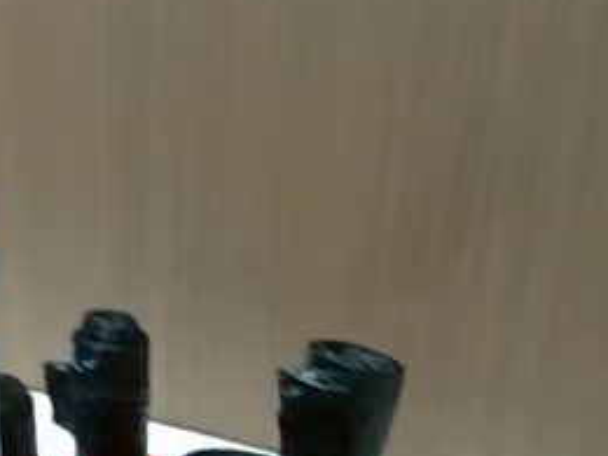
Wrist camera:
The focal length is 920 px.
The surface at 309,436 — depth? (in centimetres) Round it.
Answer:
42 centimetres
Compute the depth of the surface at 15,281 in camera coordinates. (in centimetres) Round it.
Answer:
71 centimetres
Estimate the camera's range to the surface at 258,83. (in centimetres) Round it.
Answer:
61 centimetres
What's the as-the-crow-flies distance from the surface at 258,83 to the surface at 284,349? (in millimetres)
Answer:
182 millimetres
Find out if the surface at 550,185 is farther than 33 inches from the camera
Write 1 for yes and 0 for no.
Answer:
0
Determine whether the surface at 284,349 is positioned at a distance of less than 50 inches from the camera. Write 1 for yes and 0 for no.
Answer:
1
